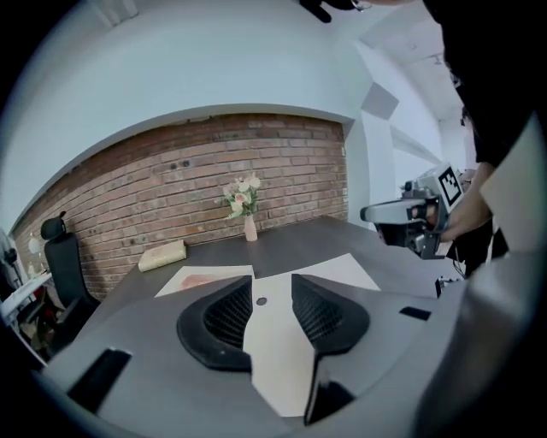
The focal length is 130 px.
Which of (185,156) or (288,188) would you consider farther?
(288,188)

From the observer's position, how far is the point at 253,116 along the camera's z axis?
0.628 meters

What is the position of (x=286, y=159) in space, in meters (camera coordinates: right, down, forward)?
(0.079, -0.347, 0.741)

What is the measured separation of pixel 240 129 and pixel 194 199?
18.18 inches

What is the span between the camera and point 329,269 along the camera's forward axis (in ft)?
1.062

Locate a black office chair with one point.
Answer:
(61, 275)

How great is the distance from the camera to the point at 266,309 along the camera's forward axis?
25.9 cm

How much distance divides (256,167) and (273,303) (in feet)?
2.135

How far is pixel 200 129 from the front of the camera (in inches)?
22.06

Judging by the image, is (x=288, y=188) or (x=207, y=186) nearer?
(x=207, y=186)

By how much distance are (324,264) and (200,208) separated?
64.7 centimetres

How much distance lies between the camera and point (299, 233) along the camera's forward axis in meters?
0.652

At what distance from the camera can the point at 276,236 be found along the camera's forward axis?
0.663 meters

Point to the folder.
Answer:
(274,342)

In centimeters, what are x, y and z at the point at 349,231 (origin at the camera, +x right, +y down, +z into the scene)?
(37.7, 7.4, 59.0)

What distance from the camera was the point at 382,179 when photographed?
2.531ft

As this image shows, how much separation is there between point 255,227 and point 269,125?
0.601 metres

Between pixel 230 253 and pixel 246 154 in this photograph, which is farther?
pixel 246 154

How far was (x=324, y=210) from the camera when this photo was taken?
89.1 centimetres

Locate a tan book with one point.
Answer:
(162,254)
